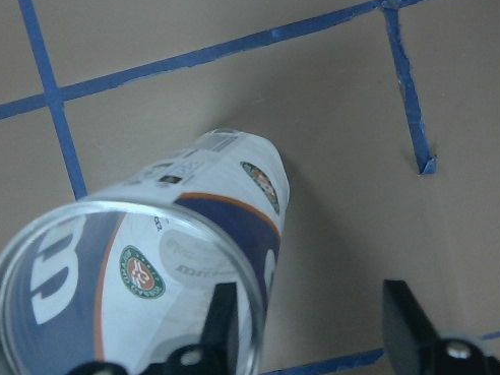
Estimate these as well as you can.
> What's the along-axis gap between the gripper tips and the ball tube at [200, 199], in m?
It's 0.024 m.
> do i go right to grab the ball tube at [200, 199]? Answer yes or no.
No.
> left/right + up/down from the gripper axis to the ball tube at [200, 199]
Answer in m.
It's 0.040 m to the left and 0.033 m up.
